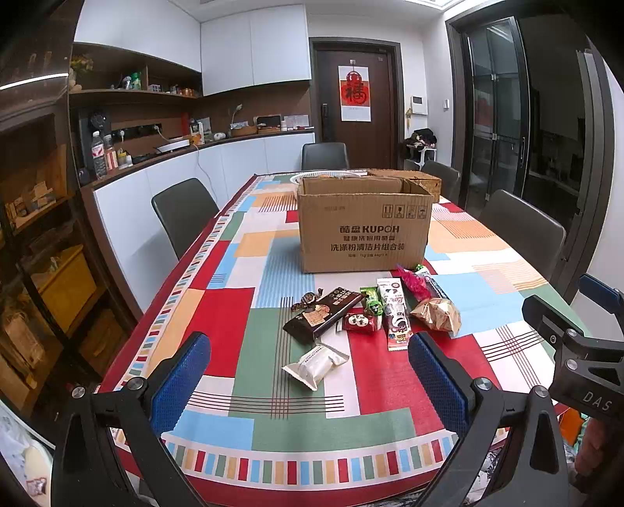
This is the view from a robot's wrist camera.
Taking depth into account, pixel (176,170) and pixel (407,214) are 4.7 ft apart.
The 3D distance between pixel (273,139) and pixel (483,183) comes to 6.1 ft.
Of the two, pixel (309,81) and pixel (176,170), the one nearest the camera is pixel (176,170).
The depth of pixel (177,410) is 0.2 ft.
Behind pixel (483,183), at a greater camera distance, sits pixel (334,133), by 2.7 ft.
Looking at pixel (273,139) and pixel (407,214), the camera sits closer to pixel (407,214).
